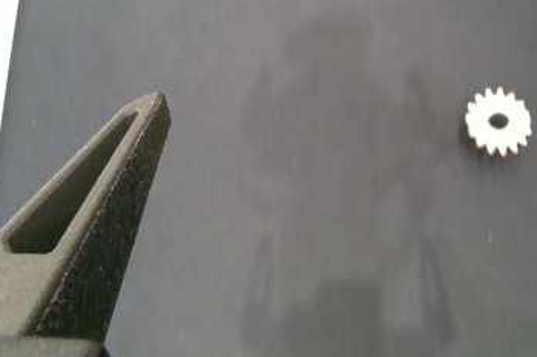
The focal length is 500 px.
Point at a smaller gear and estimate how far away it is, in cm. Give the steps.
Pixel: (499, 120)
Edge pixels: (467, 121), (530, 121)
Size in pixels = 530 - 467 = 63 px
True size ~ 4.2 cm
Distance = focal length * true size / size in pixels = 500 * 4.2 / 63 = 33.3 cm
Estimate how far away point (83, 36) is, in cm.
38.4
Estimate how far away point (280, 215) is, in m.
0.34
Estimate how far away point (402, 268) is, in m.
0.33
